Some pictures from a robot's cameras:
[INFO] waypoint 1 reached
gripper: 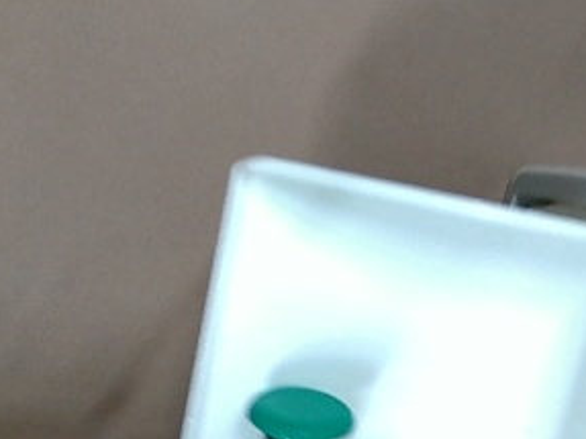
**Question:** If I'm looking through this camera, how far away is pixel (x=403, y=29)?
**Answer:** Relative to the camera, pixel (x=403, y=29) sits at a depth of 37.1 cm.

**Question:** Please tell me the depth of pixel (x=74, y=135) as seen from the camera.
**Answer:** The range from the camera to pixel (x=74, y=135) is 36.7 cm.

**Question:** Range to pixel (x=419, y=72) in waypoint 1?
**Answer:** Pixel (x=419, y=72) in waypoint 1 has a depth from the camera of 37.4 cm.

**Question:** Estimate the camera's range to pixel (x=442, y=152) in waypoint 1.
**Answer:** Along the camera's viewing axis, pixel (x=442, y=152) in waypoint 1 is 38.0 cm out.

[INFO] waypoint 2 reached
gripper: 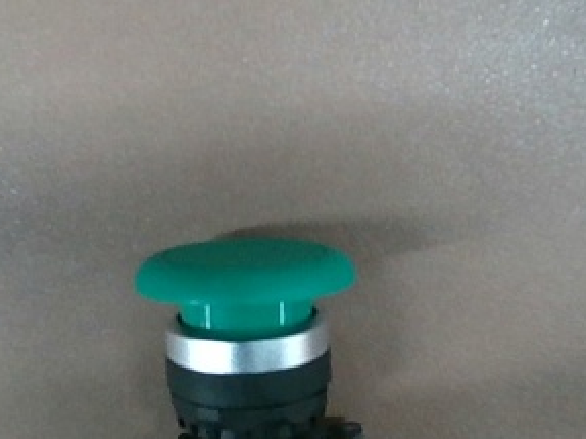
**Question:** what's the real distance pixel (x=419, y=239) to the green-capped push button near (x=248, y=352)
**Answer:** The estimated distance from the green-capped push button near (x=248, y=352) to pixel (x=419, y=239) is 4.5 cm.

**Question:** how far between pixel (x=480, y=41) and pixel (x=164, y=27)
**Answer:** In the real scene, pixel (x=480, y=41) and pixel (x=164, y=27) are separated by 6.0 cm, point to point.

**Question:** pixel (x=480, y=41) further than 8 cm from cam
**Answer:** Yes.

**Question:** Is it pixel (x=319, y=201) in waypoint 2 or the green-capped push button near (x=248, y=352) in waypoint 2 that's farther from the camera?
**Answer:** Checking pixel (x=319, y=201) in waypoint 2 against the green-capped push button near (x=248, y=352) in waypoint 2, the farther from the camera turns out to be pixel (x=319, y=201) in waypoint 2.

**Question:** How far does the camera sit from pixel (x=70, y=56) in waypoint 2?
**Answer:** Along the camera's viewing axis, pixel (x=70, y=56) in waypoint 2 is 15.4 cm out.

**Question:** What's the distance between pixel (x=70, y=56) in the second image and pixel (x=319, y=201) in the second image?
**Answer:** The distance separating pixel (x=70, y=56) in the second image and pixel (x=319, y=201) in the second image is roughly 5.6 cm.

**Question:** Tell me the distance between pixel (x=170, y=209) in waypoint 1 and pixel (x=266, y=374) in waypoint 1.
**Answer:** Pixel (x=266, y=374) in waypoint 1 lies at a distance from pixel (x=170, y=209) in waypoint 1 of about 12.1 cm.

